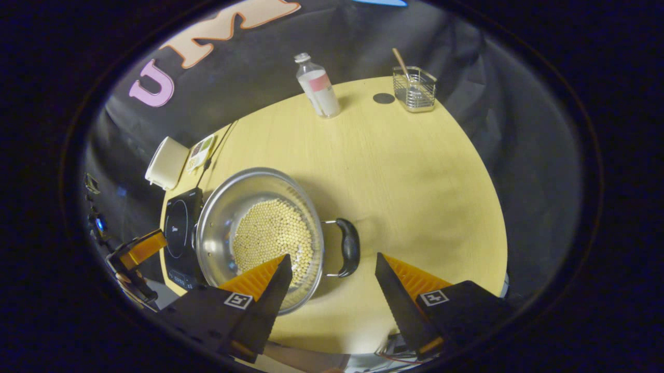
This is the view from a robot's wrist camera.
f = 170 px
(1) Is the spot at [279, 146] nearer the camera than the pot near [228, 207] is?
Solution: No.
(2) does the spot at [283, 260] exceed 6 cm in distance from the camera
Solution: Yes.
